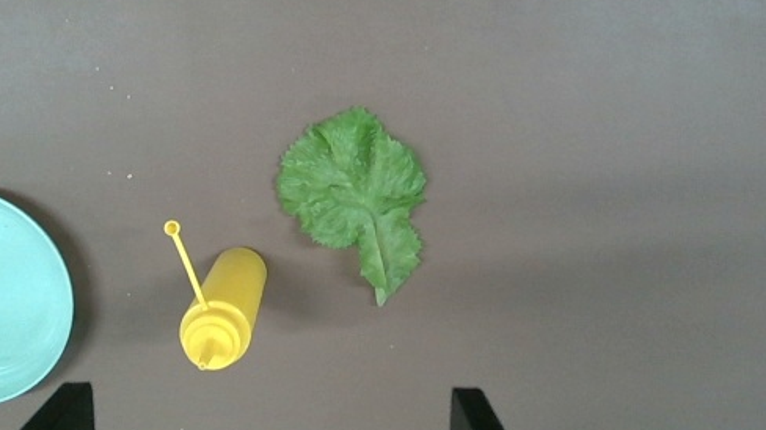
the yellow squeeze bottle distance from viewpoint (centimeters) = 39.4
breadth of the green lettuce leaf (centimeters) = 14.1
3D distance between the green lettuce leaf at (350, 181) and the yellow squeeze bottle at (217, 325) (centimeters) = 18.4
